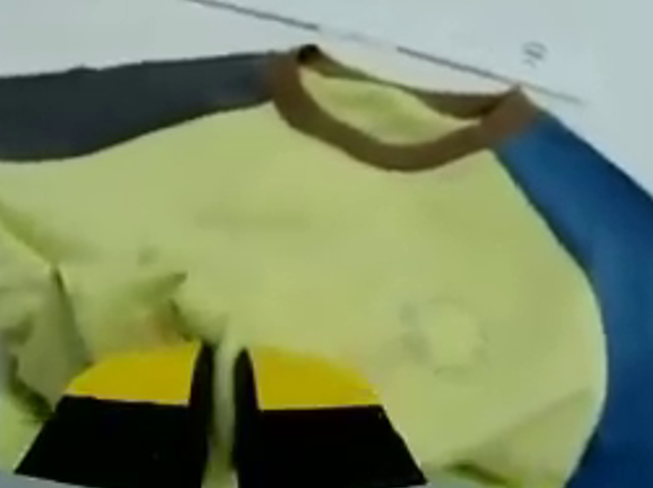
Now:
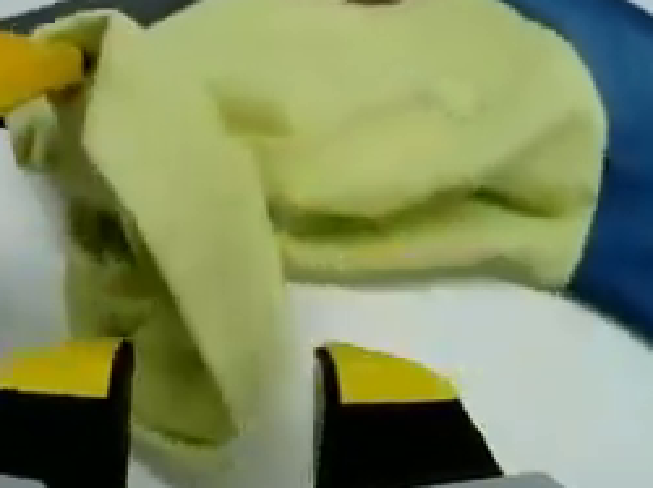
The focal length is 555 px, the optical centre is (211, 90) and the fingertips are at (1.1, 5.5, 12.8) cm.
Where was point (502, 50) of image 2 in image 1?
[516, 274]
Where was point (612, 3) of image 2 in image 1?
[647, 216]
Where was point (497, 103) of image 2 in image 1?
[496, 354]
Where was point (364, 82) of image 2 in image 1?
[355, 281]
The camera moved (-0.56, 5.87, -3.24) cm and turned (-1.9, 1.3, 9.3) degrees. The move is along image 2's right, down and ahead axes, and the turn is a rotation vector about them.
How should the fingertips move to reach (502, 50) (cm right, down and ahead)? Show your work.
Same point in image 1: (516, 274)
Lens distortion: too large to triangulate
Depth by eye ≈ 20.7 cm
Right of the camera ≈ 12.0 cm
Down from the camera ≈ -1.6 cm
Offset = (right, down, depth) - fingertips = (12.0, -1.6, 20.7) - (1.1, 5.5, 12.8) = (10.9, -7.1, 7.9) cm
If I closed now, would that point be between the fingertips? no
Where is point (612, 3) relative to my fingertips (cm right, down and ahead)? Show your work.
Same point in image 1: (647, 216)
Lens distortion: too large to triangulate
Depth by eye ≈ 21.4 cm
Right of the camera ≈ 19.3 cm
Down from the camera ≈ -4.2 cm
Offset = (right, down, depth) - fingertips = (19.3, -4.2, 21.4) - (1.1, 5.5, 12.8) = (18.2, -9.7, 8.6) cm
If I closed now, would that point be between the fingertips? no
